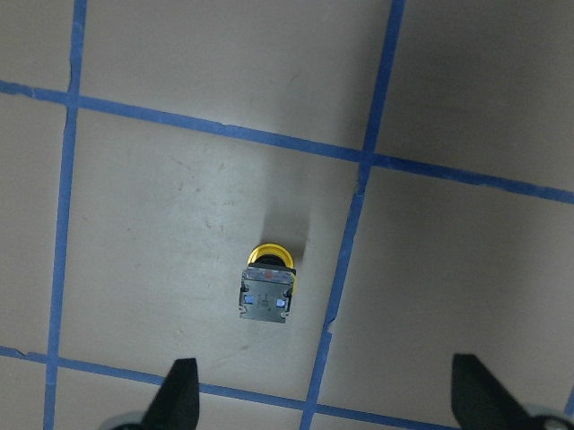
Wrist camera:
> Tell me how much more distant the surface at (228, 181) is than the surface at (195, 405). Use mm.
204 millimeters.
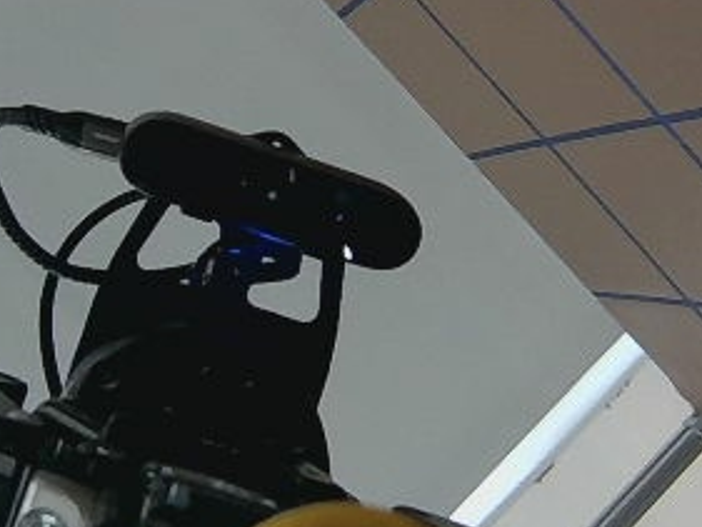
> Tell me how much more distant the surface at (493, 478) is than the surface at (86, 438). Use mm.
2502 millimeters.
